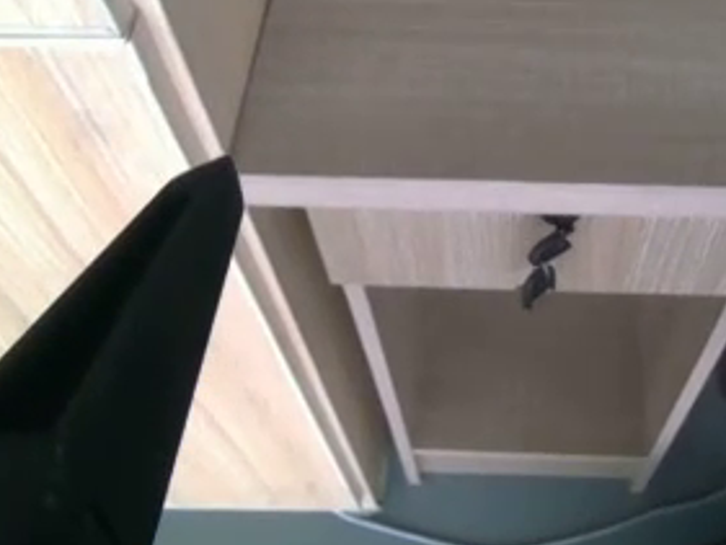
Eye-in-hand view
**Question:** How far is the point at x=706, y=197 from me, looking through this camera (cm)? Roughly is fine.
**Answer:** Somewhere near 41 centimetres.

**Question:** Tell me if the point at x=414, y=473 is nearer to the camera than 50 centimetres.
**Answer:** nope

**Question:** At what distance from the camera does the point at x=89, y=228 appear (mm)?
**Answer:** Its depth is about 479 millimetres.

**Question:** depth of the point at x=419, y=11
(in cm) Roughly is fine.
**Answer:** 49 centimetres.

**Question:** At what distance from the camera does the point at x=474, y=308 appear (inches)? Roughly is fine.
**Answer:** Roughly 41 inches from the viewpoint.

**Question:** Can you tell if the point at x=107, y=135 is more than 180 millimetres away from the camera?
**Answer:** yep

